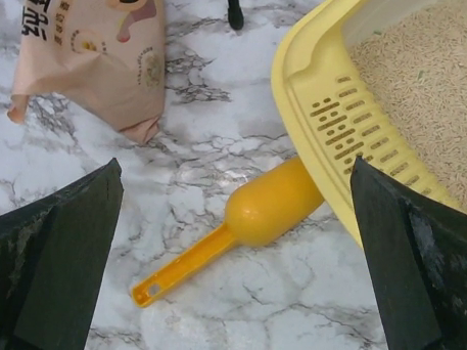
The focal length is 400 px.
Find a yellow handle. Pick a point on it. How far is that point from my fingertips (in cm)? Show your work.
Where the fingertips would meet: at (235, 172), depth ≈ 14.9 cm
Yellow handle: at (214, 245), depth ≈ 38.8 cm
Forward = object depth - fingertip depth = 38.8 - 14.9 = 23.9 cm
Right of the fingertips ≈ -3.1 cm
Down from the fingertips ≈ 10.2 cm
Total distance = sqrt(forward^2 + right^2 + down^2) = sqrt(23.9^2 + (-3.1)^2 + 10.2^2) = 26.2 cm
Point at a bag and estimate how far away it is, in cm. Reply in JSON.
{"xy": [93, 16], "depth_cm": 37.6}
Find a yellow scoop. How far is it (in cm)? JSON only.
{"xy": [271, 204], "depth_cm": 36.7}
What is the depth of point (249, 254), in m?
0.39
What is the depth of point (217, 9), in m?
0.49
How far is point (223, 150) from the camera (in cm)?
43.5
